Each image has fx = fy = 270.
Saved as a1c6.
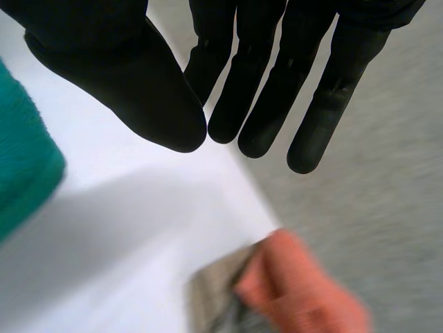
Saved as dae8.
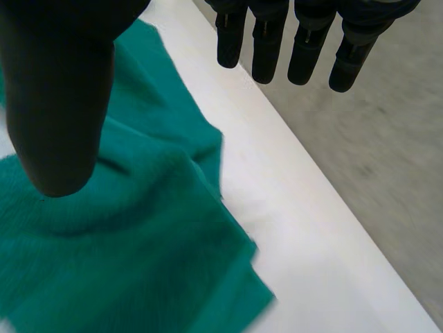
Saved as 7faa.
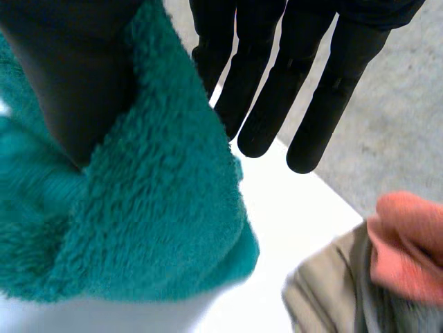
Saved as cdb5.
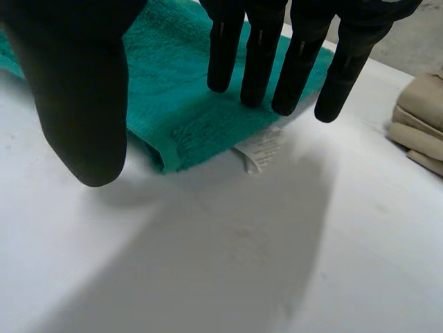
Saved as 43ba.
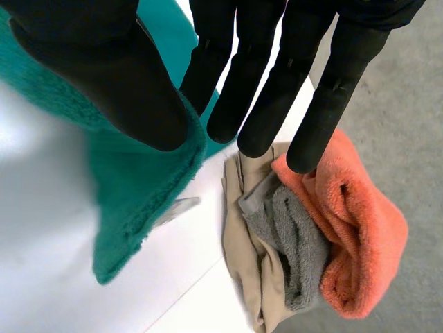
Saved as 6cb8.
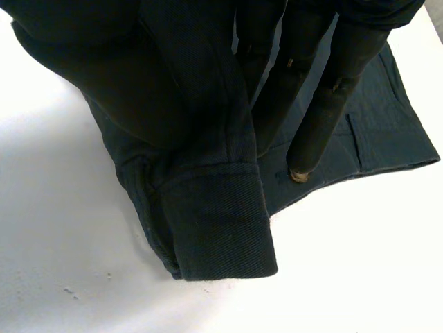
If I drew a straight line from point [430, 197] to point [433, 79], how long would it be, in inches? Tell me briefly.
Straight-line distance, point [430, 197] to point [433, 79]: 10.3 inches.

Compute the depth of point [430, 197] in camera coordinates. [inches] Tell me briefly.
Point [430, 197] lies at roughly 12.7 inches from the camera.

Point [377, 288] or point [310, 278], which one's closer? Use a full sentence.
Comparing how far point [310, 278] and point [377, 288] are from the camera, the nearer is point [310, 278].

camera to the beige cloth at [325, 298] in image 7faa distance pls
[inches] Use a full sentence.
Along the camera's viewing axis, the beige cloth at [325, 298] in image 7faa is 8.6 inches out.

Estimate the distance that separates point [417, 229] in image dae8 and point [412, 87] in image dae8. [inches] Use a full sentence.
The distance of point [417, 229] in image dae8 from point [412, 87] in image dae8 is about 10.1 inches.

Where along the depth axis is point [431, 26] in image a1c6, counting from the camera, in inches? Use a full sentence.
Relative to the camera, point [431, 26] in image a1c6 sits at a depth of 20.3 inches.

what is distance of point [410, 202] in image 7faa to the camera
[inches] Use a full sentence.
From where the picture was taken, point [410, 202] in image 7faa is about 9.7 inches away.

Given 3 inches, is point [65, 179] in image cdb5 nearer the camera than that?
nope

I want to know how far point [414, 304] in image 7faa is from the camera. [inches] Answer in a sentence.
The distance from the camera to point [414, 304] in image 7faa comes out to 6.9 inches.

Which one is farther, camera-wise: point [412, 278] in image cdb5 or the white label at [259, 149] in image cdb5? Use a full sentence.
Between point [412, 278] in image cdb5 and the white label at [259, 149] in image cdb5, the greater distance from the camera belongs to the white label at [259, 149] in image cdb5.

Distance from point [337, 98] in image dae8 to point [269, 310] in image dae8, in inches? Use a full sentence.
Taking depth into account, point [269, 310] in image dae8 and point [337, 98] in image dae8 are 18.4 inches apart.

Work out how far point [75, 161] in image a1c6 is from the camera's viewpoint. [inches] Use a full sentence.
In camera coordinates, point [75, 161] in image a1c6 has a depth of 12.8 inches.

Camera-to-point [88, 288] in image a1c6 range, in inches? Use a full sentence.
In camera coordinates, point [88, 288] in image a1c6 has a depth of 10.6 inches.

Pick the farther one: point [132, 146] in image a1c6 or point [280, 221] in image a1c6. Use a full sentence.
Between point [132, 146] in image a1c6 and point [280, 221] in image a1c6, the object deeper in the scene is point [280, 221] in image a1c6.

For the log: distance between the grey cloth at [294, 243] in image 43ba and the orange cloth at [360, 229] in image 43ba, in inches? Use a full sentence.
From the grey cloth at [294, 243] in image 43ba to the orange cloth at [360, 229] in image 43ba it is 3.3 inches.

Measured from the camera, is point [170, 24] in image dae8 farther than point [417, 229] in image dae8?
yep

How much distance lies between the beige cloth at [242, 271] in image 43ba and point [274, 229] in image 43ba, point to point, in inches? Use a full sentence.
In the real scene, the beige cloth at [242, 271] in image 43ba and point [274, 229] in image 43ba are separated by 2.6 inches, point to point.

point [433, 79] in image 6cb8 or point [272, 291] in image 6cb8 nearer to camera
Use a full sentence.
Comparing how far point [433, 79] in image 6cb8 and point [272, 291] in image 6cb8 are from the camera, the nearer is point [272, 291] in image 6cb8.

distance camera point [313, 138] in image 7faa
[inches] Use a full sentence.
In camera coordinates, point [313, 138] in image 7faa has a depth of 4.9 inches.

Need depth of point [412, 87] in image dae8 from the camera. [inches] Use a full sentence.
The image puts point [412, 87] in image dae8 at a depth of 19.3 inches.

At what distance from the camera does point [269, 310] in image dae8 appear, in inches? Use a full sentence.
Point [269, 310] in image dae8 lies at roughly 10.6 inches from the camera.

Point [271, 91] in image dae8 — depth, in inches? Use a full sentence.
The range from the camera to point [271, 91] in image dae8 is 27.1 inches.

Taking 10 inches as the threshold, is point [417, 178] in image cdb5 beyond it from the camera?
nope

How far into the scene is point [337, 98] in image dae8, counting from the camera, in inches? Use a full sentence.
Looking through the camera, point [337, 98] in image dae8 is about 22.8 inches away.

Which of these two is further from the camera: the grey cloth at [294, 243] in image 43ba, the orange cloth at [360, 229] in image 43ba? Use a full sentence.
Seen from the camera, of the grey cloth at [294, 243] in image 43ba and the orange cloth at [360, 229] in image 43ba the further one is the grey cloth.

